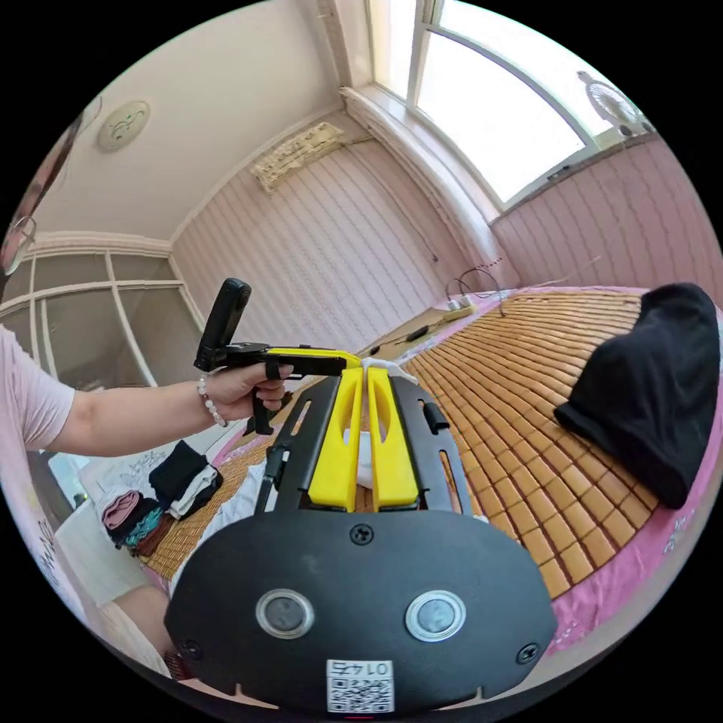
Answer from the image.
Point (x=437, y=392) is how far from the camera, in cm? Estimated at 62.9 cm.
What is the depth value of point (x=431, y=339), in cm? Estimated at 115.1 cm.
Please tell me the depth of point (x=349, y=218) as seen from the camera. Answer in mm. Roughly 1951 mm from the viewpoint.
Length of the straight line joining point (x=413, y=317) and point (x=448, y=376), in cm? approx 160.8 cm
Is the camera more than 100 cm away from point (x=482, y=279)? yes
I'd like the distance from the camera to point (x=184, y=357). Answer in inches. I'd estimate 83.6 in.
